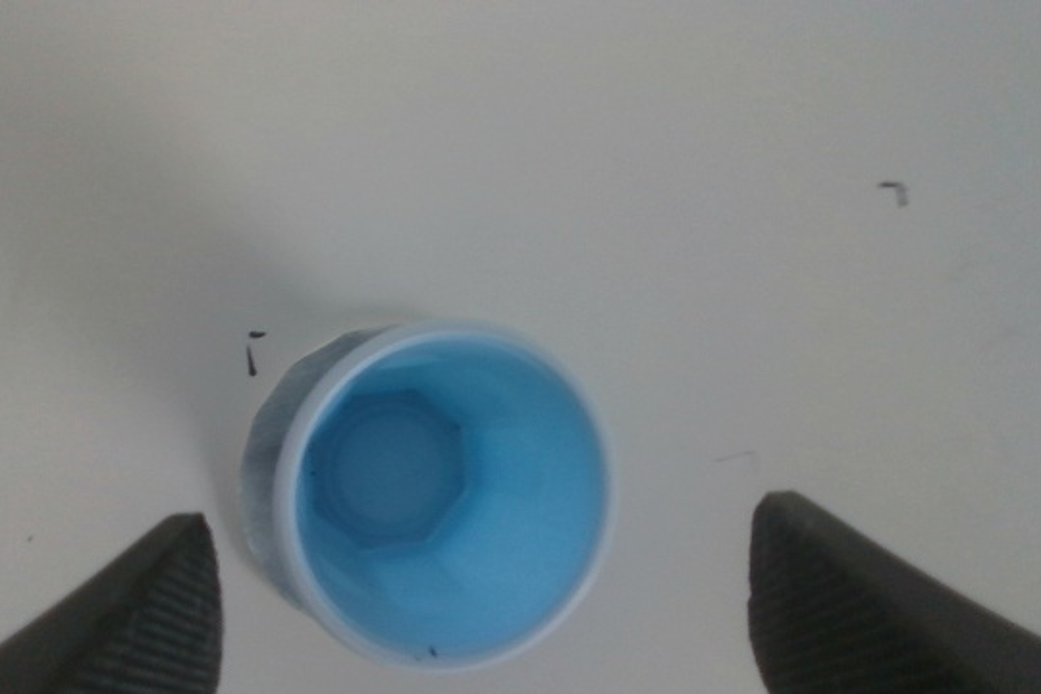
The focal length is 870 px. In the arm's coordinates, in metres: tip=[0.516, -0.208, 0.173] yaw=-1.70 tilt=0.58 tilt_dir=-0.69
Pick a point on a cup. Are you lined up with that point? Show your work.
Cup: pixel (434, 490)
Spot straight below the gripper: (336, 519)
Gap right in the picture ≈ 0.026 m
Gap up in the picture ≈ 0.006 m
Picture right, in the arm's axes = (cos(yaw), sin(yaw)) = (cos(-1.70), sin(-1.70)) = (-0.129, -0.992)
Picture up, in the arm's axes = (-sin(yaw), cos(yaw)) = (0.992, -0.129)
Move = gap right * picture right + gap up * picture up = 0.026 * (-0.129, -0.992) + 0.006 * (0.992, -0.129) = (0.003, -0.027) m
Target = tip + move = (0.516, -0.208) + (0.003, -0.027) = (0.519, -0.235) m
Length of the move = sqrt(0.003^2 + (-0.027)^2) = 0.027 m
Lined up (within 0.02 m)? 0.027 >= 0.02, so no
